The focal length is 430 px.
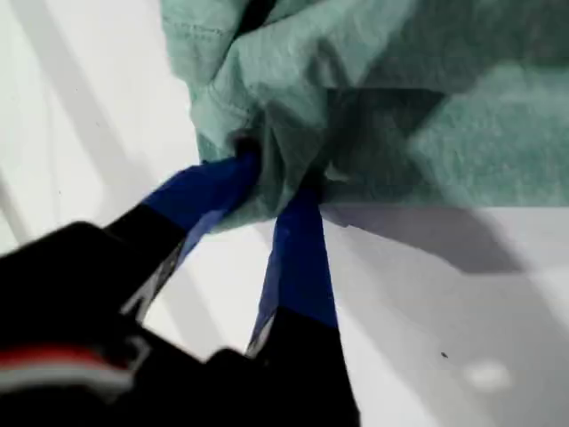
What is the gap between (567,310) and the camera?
0.408 feet

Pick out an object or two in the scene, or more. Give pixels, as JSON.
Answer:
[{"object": "tshirt", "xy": [399, 108]}]
